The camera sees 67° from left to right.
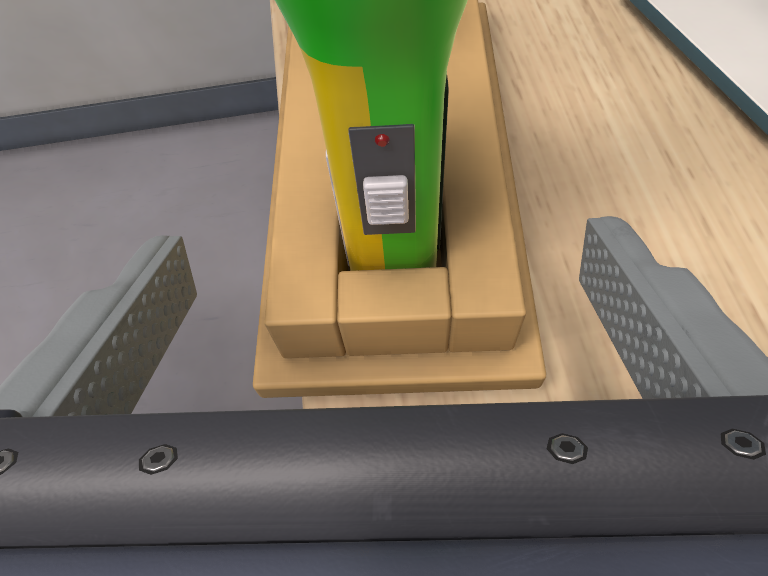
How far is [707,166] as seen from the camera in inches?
9.68

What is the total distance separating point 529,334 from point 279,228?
0.09 m

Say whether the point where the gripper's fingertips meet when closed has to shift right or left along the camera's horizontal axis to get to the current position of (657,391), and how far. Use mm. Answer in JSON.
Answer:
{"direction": "right", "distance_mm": 54}

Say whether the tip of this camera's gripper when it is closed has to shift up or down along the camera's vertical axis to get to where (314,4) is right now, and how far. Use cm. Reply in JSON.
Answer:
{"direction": "up", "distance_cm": 4.1}

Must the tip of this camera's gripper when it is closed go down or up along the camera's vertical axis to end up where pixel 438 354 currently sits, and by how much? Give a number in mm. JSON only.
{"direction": "down", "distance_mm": 31}

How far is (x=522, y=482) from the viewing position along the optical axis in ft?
0.22

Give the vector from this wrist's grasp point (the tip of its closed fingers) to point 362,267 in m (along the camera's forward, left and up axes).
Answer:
(0.021, 0.007, -0.002)

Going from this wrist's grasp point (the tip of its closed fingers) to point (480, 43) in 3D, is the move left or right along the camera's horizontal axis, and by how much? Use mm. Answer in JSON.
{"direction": "right", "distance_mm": 39}

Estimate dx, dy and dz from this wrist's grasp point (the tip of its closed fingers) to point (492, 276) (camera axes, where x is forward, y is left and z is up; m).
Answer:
(0.016, -0.034, -0.005)

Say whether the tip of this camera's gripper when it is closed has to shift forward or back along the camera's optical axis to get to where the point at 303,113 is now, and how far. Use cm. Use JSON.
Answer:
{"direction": "forward", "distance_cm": 5.5}

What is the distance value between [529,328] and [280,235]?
91 millimetres

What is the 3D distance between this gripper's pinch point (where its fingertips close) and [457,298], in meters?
0.03

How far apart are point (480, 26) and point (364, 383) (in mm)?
154

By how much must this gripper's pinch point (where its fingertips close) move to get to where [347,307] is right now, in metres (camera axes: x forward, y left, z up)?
(0.013, 0.011, -0.015)

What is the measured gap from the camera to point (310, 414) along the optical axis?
7.7 cm

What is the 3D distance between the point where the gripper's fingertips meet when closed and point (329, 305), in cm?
2.6

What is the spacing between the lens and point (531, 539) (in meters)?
0.06

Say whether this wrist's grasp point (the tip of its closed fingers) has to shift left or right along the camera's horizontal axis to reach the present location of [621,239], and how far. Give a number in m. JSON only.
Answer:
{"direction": "right", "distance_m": 0.059}

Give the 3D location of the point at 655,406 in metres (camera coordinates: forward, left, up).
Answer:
(0.075, -0.035, -0.015)

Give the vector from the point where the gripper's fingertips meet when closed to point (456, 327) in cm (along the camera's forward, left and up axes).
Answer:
(1.6, -2.3, -2.1)
